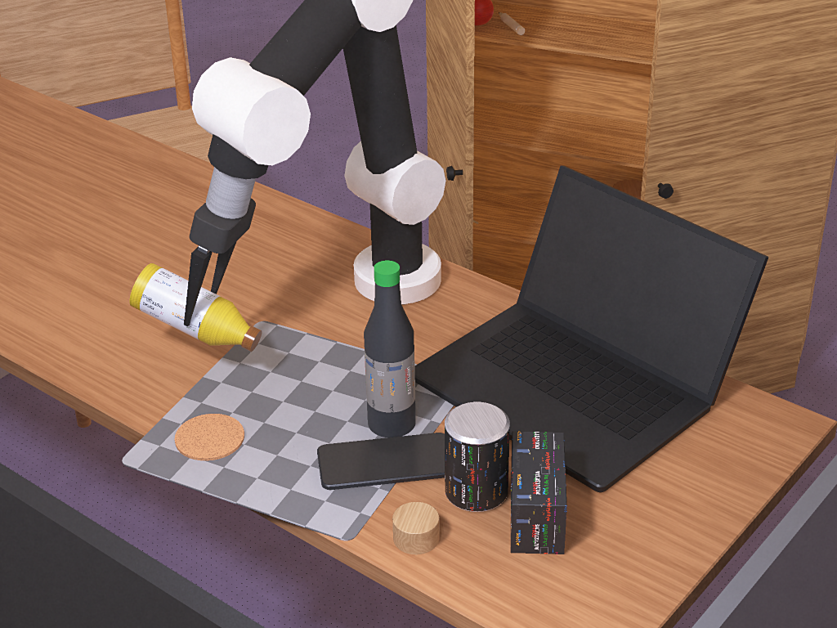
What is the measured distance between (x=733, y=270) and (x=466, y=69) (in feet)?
2.89

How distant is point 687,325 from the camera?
1849 mm

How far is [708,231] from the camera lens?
5.982 ft

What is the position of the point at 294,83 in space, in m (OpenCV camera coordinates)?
(-0.142, -0.264, 1.686)

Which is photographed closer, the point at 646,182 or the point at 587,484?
the point at 587,484

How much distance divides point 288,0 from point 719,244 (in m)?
3.19

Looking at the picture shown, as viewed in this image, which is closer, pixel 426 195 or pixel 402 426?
pixel 402 426

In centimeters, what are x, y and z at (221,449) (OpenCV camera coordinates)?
(-23.9, 16.5, 178.9)

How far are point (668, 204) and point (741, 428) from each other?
92.4 centimetres

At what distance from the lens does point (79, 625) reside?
1.27m

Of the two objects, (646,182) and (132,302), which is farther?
(646,182)

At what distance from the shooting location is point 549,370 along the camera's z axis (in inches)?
74.55

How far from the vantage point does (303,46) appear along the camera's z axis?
5.570 feet

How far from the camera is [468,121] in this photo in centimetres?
260.1

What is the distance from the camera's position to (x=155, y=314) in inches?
72.85

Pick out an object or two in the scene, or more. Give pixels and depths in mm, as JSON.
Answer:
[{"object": "coaster", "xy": [209, 437], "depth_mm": 1808}, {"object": "can", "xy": [476, 456], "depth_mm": 1645}]

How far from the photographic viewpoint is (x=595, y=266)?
76.16 inches

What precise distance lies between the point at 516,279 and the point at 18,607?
2.17 m
